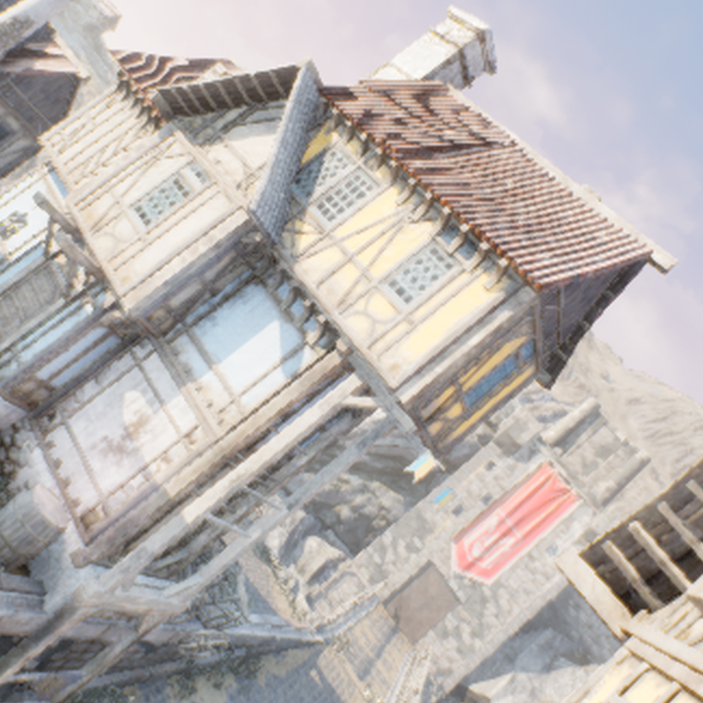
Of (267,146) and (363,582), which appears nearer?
(267,146)

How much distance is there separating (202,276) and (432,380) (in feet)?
16.7

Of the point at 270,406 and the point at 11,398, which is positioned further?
the point at 11,398

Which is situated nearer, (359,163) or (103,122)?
(359,163)

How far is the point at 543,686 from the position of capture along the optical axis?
43537 mm

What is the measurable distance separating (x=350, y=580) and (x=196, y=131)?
3586 centimetres

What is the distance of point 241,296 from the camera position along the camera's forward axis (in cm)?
1417

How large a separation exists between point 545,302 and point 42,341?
32.3 feet

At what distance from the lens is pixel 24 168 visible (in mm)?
54640

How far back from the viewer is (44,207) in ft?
45.3

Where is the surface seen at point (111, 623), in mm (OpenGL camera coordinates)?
(-4636, -5122, -14151)

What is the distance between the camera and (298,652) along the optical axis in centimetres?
2530

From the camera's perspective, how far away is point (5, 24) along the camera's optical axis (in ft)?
73.0

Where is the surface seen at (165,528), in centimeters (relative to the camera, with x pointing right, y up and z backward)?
(-323, -296, -1252)

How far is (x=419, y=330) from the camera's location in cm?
1225

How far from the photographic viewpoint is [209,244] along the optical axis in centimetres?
1343

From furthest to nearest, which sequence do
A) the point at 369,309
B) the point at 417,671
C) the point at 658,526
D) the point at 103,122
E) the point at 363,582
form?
the point at 363,582 → the point at 417,671 → the point at 103,122 → the point at 369,309 → the point at 658,526

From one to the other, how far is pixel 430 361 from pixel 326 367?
2.02 m

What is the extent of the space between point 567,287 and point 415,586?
3555cm

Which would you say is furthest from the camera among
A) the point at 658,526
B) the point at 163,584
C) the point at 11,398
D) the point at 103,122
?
the point at 103,122

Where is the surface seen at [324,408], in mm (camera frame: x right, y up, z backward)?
(-492, -934, -12603)

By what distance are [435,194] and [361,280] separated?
2.13 m

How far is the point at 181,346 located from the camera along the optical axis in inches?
555
